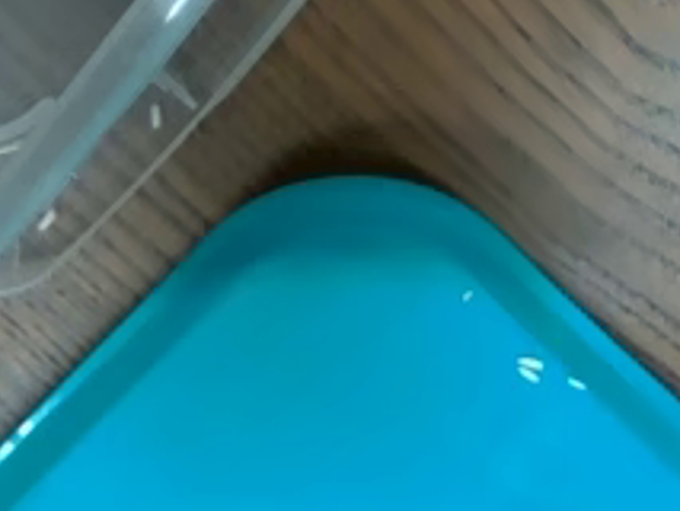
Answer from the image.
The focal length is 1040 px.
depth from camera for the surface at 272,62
Around 9.8 inches.

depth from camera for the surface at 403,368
Around 10.4 inches.

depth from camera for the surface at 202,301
Around 10.3 inches.

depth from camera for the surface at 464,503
Around 10.7 inches.

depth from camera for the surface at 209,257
Around 10.1 inches.

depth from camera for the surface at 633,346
Around 10.2 inches.

